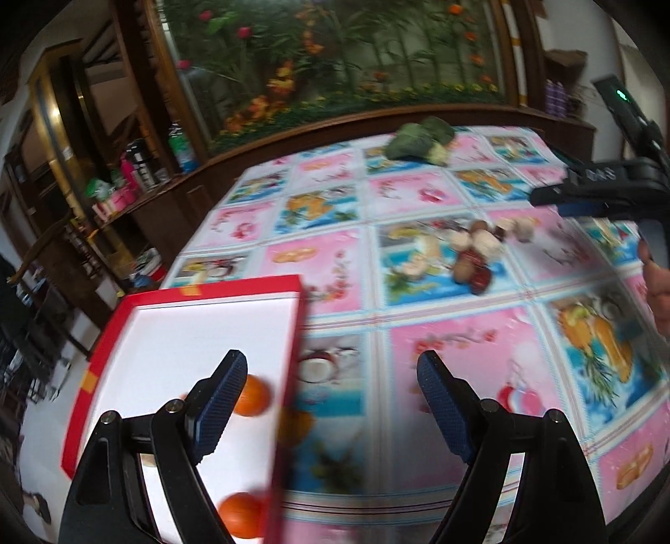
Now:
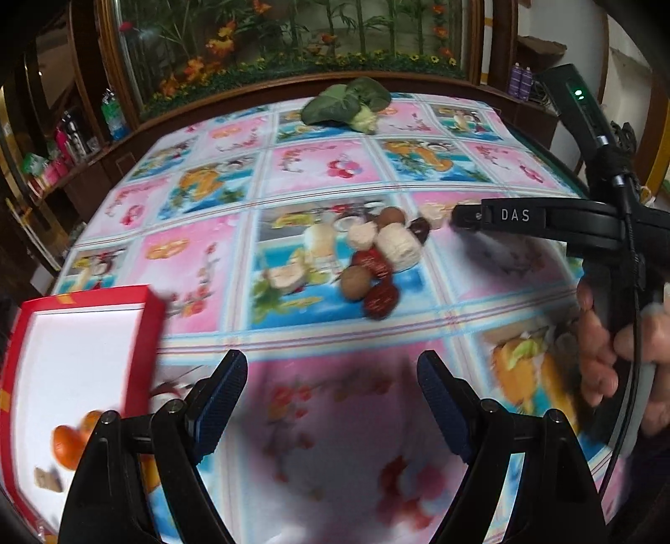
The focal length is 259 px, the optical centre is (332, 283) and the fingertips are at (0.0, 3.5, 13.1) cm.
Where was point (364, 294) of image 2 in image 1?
[470, 279]
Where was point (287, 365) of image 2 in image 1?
[422, 328]
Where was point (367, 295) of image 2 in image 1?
[472, 279]
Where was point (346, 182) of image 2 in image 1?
[437, 205]
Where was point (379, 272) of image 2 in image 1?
[478, 264]
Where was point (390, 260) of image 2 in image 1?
[484, 255]
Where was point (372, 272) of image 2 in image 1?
[473, 264]
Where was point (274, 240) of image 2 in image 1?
[392, 247]
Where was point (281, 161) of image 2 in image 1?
[379, 190]
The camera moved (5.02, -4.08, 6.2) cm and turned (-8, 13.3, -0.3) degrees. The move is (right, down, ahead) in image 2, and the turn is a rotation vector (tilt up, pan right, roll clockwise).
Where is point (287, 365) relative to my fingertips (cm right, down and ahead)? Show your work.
In image 1: (422, 328)
Lens distortion: small
Corrected for the turn = (422, 328) rotated by (8, -13.3, 0.3) degrees = (358, 290)
Shift in y = 290 - 365 = -75 px
Pixels from centre = 290 - 283 = 7 px
Depth = (focal length * move down - pixels from centre * move ahead) / shift = (259 * (-4.08) - 7 * 6.2) / (-75) = (-1056.72 - 43.4) / (-75) = -1100.12 / (-75) = 14.7 cm
Right of the camera ≈ -2.7 cm
Down from the camera ≈ 4.9 cm
From the fingertips = (right, down, depth) - fingertips = (-2.7, 4.9, 14.7) - (0.0, 3.5, 13.1) = (-2.7, 1.4, 1.6) cm
Is that point where the fingertips would close? no
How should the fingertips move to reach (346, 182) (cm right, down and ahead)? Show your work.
In image 1: (437, 205)
Lens distortion: too large to triangulate
Estimated depth ≈ 25.0 cm
Right of the camera ≈ 1.5 cm
Down from the camera ≈ -10.3 cm
From the fingertips = (right, down, depth) - fingertips = (1.5, -10.3, 25.0) - (0.0, 3.5, 13.1) = (1.5, -13.8, 11.9) cm
Is that point where the fingertips would close? no
